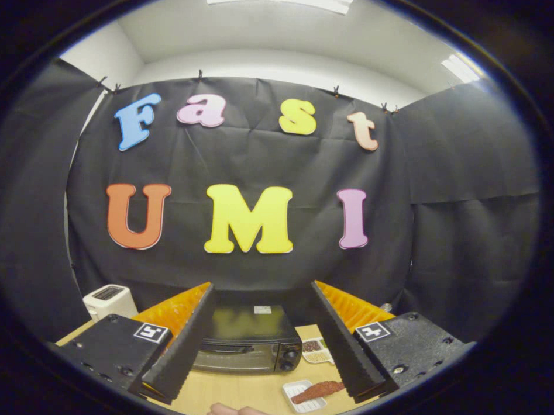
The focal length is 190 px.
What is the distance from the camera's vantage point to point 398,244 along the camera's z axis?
0.83m

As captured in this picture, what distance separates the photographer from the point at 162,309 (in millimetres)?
82

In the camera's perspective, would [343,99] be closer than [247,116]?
No

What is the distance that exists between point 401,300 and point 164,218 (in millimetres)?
1327

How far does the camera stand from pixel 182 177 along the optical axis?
67.8 cm

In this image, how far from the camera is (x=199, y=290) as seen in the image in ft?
0.40

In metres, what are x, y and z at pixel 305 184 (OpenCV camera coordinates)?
(0.120, -0.113, 0.793)

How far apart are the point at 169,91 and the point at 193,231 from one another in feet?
2.87

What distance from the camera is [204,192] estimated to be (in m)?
0.69

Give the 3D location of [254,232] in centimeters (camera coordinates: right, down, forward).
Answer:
(-8.7, 11.2, 71.3)

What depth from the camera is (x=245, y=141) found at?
29.86 inches

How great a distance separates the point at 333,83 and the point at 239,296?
1478 millimetres

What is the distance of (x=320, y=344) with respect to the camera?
476mm

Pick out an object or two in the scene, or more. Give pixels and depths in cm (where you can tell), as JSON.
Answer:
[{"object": "wooden table", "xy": [247, 390]}, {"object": "black toaster oven", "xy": [247, 342], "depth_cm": 30.7}, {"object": "white appliance", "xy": [109, 301]}, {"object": "small white tray", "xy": [295, 390]}]

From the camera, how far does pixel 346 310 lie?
0.10m

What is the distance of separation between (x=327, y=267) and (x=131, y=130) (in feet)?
3.88

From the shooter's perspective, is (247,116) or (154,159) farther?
(247,116)

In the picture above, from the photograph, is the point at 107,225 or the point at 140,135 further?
the point at 140,135
